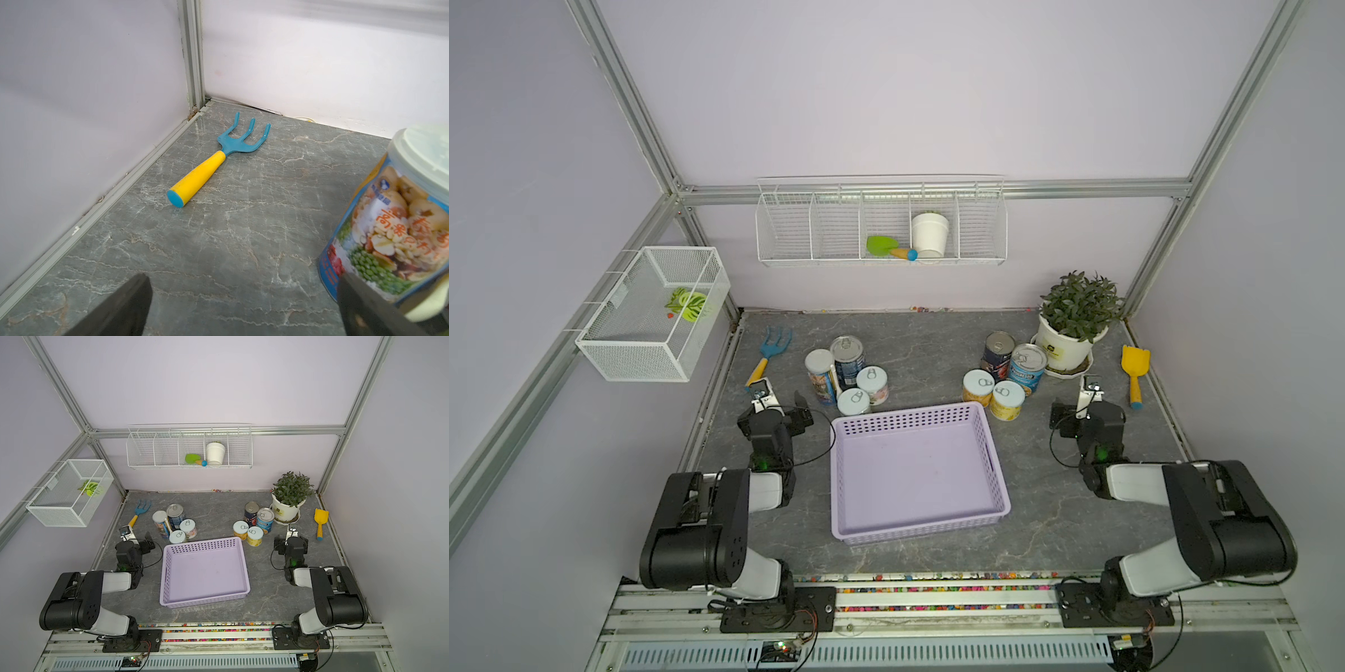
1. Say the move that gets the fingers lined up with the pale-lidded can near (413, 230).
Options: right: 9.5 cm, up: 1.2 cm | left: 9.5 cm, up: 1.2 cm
right: 9.5 cm, up: 1.2 cm
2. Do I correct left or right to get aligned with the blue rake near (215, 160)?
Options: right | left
left
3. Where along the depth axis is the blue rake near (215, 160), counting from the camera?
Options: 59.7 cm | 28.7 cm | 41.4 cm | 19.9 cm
28.7 cm
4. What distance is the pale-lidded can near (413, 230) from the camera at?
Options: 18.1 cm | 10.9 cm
10.9 cm
